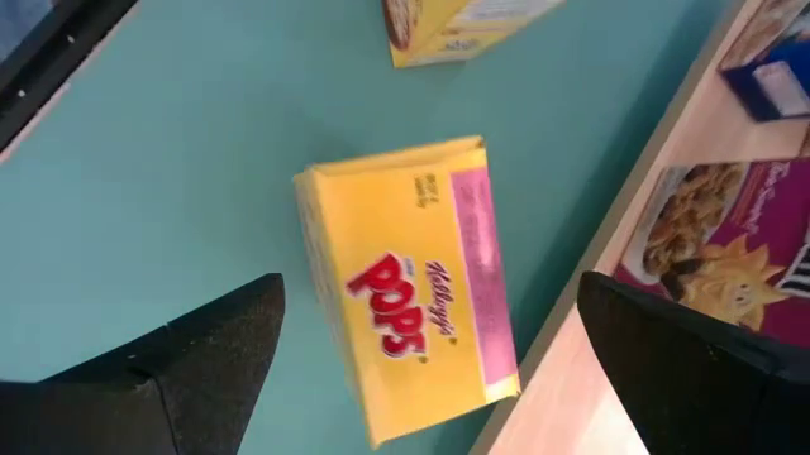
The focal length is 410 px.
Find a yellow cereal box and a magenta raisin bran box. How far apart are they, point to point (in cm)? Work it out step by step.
Yellow cereal box: at (398, 214), depth: about 8.8 cm
Magenta raisin bran box: at (718, 253), depth: about 16.6 cm
Offset in the image plane: about 13.0 cm
Depth offset = 16.6 - 8.8 = 7.8 cm
Straight-line distance = sqrt(offset in the image plane^2 + depth offset^2) = sqrt(13.0^2 + 7.8^2) = 15.2 cm
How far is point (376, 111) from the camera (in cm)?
20.0
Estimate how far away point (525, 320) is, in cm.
23.4
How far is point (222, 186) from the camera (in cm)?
18.1
